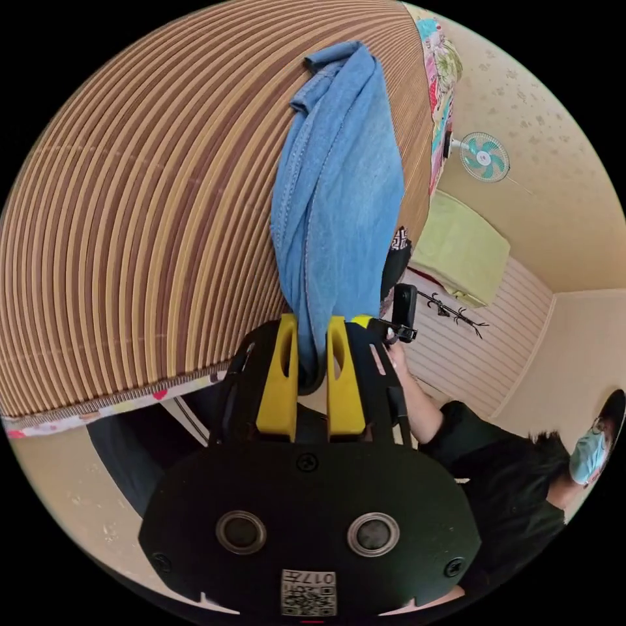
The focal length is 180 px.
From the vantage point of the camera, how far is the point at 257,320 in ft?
0.596

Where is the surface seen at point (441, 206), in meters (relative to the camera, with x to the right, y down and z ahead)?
(1.375, -1.245, 1.498)

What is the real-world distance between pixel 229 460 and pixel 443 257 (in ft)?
7.397

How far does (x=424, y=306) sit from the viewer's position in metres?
2.162

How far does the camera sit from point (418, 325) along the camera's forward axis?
88.43 inches

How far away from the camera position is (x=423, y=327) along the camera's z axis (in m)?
2.249

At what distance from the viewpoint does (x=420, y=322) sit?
225.0 cm

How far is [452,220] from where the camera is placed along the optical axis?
4.943 ft

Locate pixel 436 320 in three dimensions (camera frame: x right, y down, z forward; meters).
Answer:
(1.603, 0.003, 2.144)

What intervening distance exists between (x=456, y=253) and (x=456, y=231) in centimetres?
25.9

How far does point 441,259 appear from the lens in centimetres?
166.1

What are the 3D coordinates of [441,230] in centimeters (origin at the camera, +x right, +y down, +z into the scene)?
(136.8, -97.6, 158.4)

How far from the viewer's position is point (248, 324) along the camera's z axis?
0.568 ft

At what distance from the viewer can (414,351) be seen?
2.395 metres
